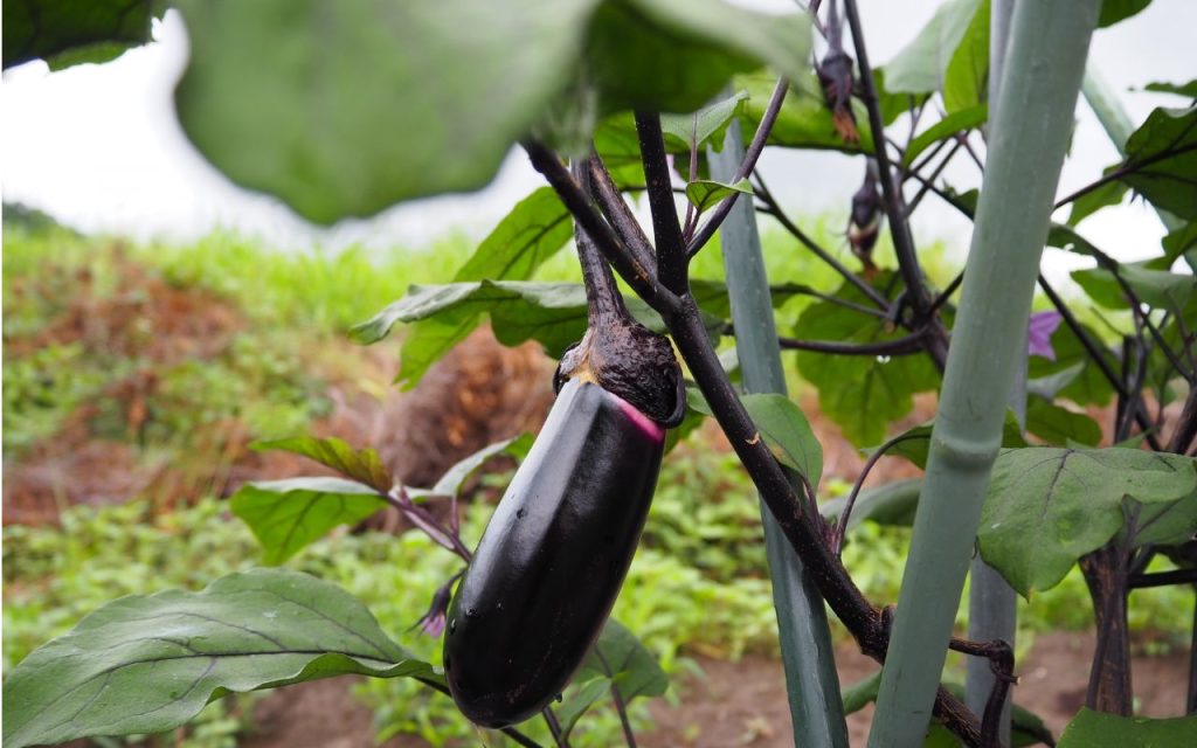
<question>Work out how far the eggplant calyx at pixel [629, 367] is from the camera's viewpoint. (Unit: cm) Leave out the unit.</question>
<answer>46.4</answer>
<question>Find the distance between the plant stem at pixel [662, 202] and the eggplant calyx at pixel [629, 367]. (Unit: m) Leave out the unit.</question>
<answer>0.076</answer>
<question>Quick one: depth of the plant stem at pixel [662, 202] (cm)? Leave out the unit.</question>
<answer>40.5</answer>
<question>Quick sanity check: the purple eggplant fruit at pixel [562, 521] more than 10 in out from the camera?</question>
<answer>yes</answer>
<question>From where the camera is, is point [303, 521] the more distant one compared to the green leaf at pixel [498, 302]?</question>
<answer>yes</answer>
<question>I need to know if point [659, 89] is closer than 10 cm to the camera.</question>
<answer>no</answer>
